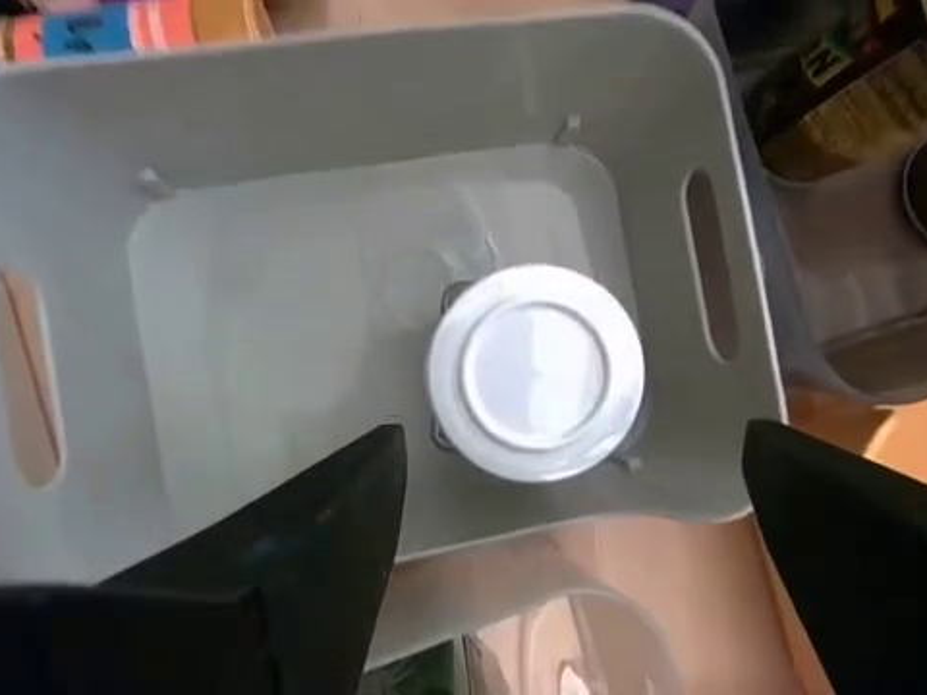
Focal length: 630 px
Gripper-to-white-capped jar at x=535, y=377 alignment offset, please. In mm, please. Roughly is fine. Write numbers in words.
Left five millimetres, up four millimetres
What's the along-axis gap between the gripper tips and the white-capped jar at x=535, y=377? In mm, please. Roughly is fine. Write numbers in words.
Twenty-three millimetres
